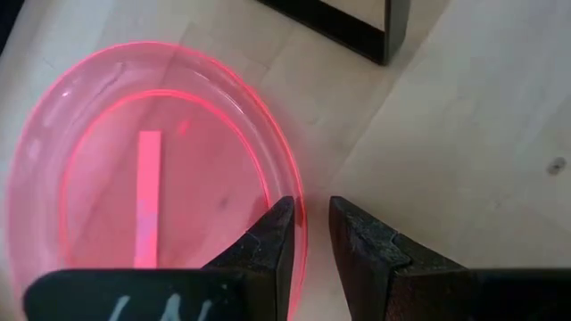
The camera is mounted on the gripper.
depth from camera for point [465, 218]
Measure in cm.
around 10.0 cm

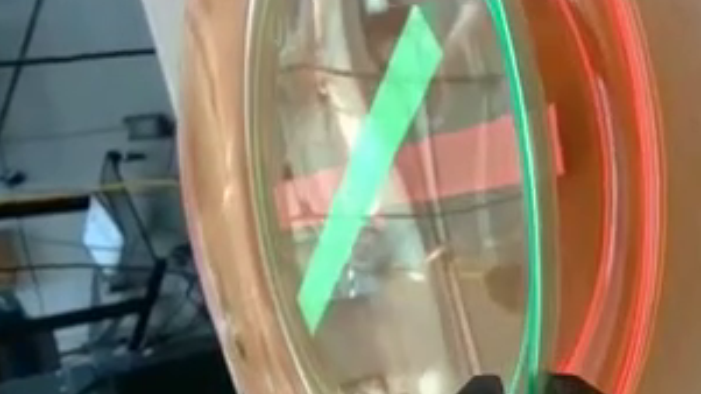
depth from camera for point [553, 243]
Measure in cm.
around 12.8 cm

